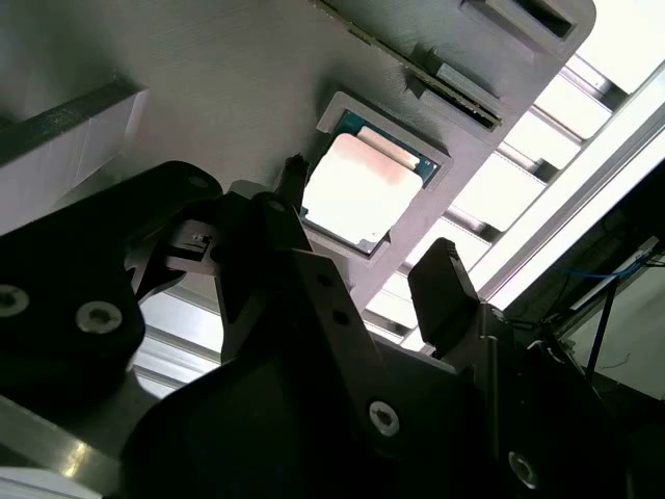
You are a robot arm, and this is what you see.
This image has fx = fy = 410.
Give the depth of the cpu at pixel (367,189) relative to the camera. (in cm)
17.6 cm
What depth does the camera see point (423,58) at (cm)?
16.0 cm
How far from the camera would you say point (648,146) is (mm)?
184 mm
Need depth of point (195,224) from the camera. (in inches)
4.0 in
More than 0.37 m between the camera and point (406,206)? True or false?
False
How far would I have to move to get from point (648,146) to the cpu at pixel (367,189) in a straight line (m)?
0.130 m
